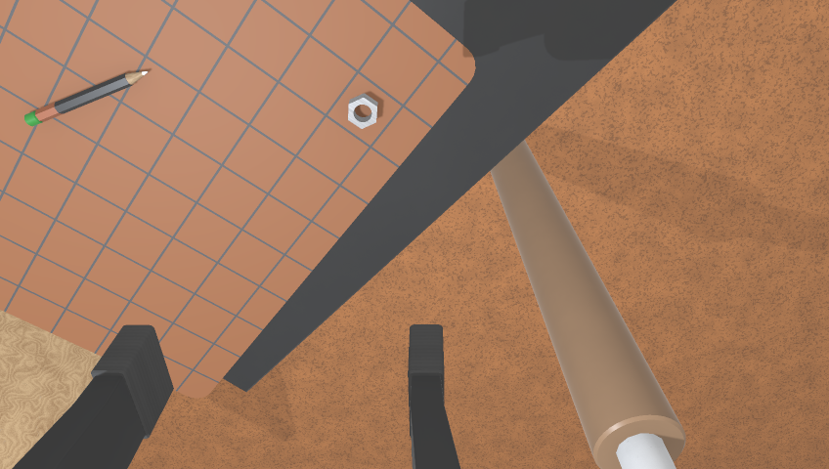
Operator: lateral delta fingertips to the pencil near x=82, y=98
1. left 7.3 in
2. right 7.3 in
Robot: 1. left 7.3 in
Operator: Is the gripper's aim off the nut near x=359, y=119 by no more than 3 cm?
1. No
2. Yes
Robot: 2. Yes
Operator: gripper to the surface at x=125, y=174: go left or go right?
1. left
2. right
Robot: 1. left
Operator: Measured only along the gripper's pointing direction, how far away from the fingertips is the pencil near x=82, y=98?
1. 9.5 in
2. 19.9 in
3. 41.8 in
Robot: 1. 9.5 in
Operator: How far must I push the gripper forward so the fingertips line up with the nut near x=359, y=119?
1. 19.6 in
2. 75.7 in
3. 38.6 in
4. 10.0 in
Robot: 4. 10.0 in
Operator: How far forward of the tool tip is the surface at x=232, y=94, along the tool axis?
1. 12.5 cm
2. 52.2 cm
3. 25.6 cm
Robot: 3. 25.6 cm
